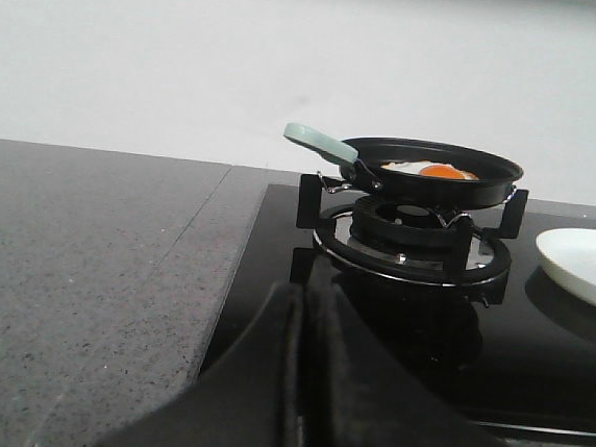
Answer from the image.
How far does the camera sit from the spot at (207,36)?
The depth is 27.1 in.
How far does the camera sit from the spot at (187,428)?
The depth is 2.5 in.
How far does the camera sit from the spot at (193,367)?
The depth is 11.2 in.
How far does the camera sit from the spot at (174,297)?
The depth is 14.0 in.
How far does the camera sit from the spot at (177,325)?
The depth is 12.7 in.
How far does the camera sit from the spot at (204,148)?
The depth is 29.1 in.
